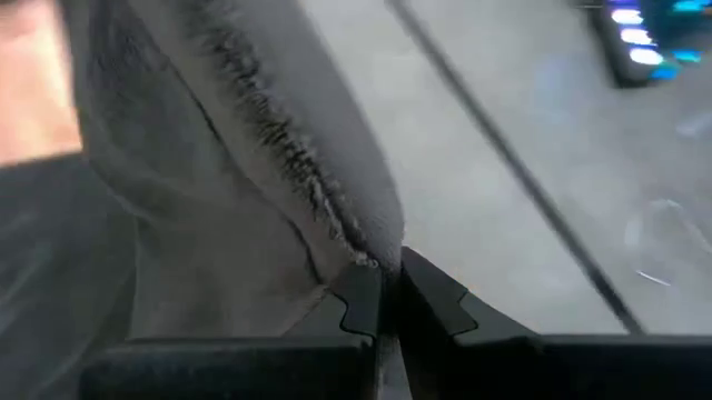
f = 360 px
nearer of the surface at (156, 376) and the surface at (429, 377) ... surface at (156, 376)
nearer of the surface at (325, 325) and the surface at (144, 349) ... surface at (144, 349)
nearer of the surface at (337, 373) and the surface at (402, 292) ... surface at (337, 373)
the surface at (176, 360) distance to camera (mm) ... 34
